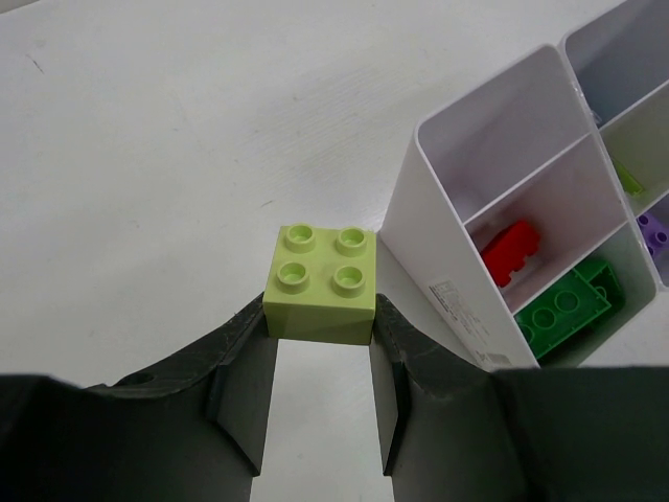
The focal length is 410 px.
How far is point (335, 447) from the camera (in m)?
0.27
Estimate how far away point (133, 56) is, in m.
0.34
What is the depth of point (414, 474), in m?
0.07
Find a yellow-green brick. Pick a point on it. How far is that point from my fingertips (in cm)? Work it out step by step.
Where the fingertips would meet: pixel (321, 301), depth ≈ 14.9 cm
Yellow-green brick: pixel (319, 298), depth ≈ 11.6 cm
Ahead = object depth - fingertip depth = 11.6 - 14.9 = -3.3 cm
Right of the fingertips ≈ 0.1 cm
Down from the fingertips ≈ -0.4 cm
Straight-line distance = √(ahead² + right² + down²) = √((-3.3)² + 0.1² + (-0.4)²) = 3.3 cm
